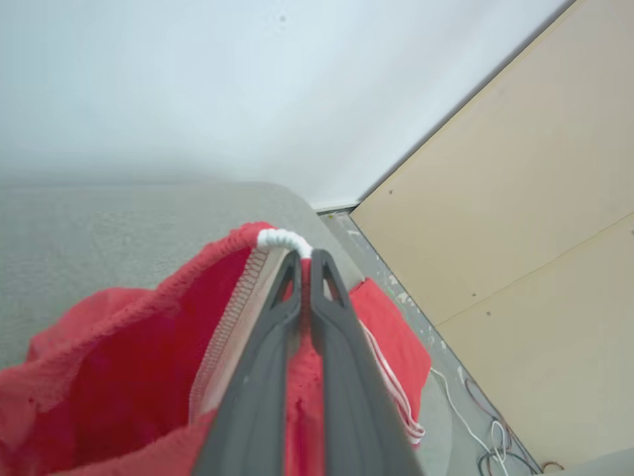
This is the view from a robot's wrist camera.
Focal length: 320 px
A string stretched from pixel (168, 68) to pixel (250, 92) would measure 5.7 inches.
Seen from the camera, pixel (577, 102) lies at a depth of 29.8 inches.
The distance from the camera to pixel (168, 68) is 15.5 inches.
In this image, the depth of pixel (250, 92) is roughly 20.1 inches.
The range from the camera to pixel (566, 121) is 30.6 inches.
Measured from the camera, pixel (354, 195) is 46.8 inches away.
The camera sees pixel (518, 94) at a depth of 33.2 inches.
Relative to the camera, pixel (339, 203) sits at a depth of 45.0 inches.
